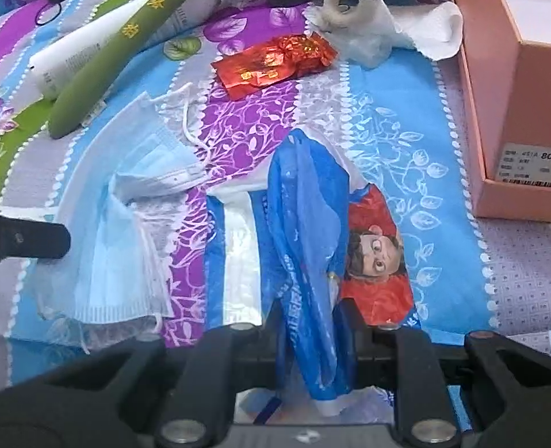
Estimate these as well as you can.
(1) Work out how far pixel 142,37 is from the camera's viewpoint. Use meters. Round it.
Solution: approximately 0.36 m
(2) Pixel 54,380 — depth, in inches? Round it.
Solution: approximately 3 in
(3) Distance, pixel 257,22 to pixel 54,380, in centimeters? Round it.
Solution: approximately 41 cm
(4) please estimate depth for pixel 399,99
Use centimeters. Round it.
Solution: approximately 31 cm
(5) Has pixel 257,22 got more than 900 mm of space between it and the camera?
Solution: no
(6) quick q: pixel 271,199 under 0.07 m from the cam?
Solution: no
